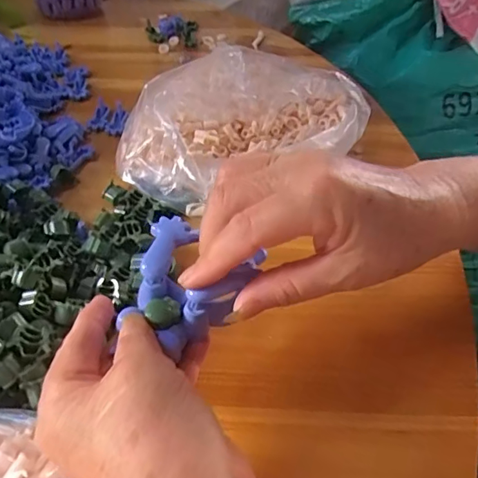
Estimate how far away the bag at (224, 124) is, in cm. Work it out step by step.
Opposite edges: (118, 173), (347, 76)
Real span ≈ 21.6 cm
Span in the image = √((347 - 118)² + (173 - 76)²) = 249 px
Focal length ≈ 490 px
Depth = focal length · real span / span in the image = 490 · 21.6 / 249 = 42.5 cm
